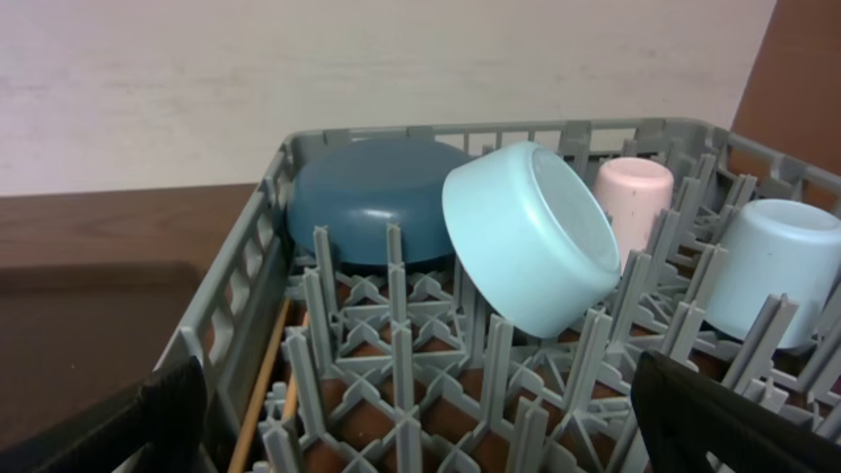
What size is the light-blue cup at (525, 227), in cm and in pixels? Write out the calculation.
True size ≈ 10.3 cm
Edge pixels: (479, 157), (583, 314)
Apparent size = sqrt((583 - 479)^2 + (314 - 157)^2) = 188 px
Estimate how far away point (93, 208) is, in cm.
53.8
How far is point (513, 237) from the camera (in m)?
0.209
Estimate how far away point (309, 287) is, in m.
0.263
